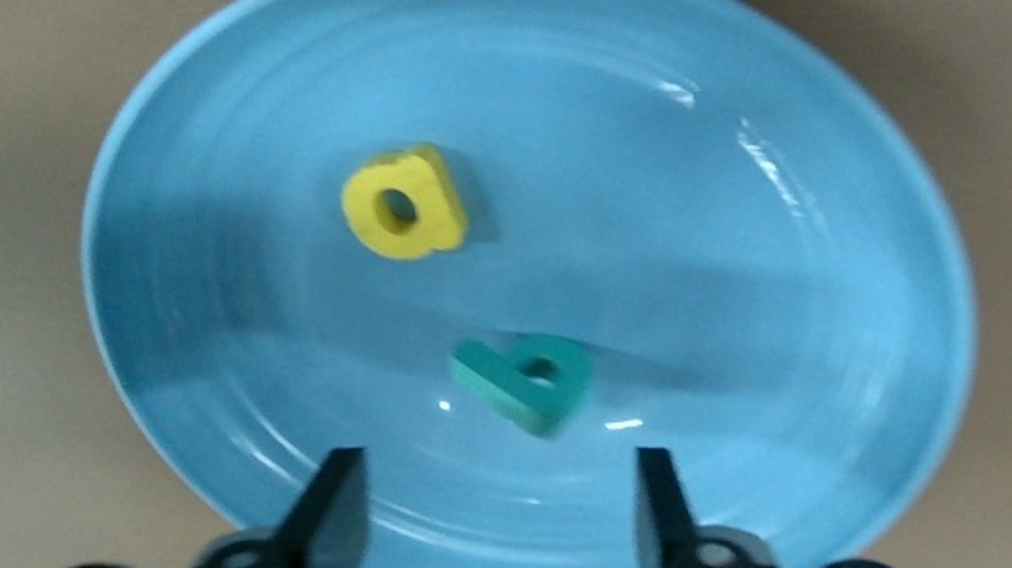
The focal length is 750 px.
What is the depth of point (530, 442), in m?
0.206
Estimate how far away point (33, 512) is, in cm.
26.0
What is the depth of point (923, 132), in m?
0.159
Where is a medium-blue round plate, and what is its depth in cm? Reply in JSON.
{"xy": [811, 309], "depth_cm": 17.4}
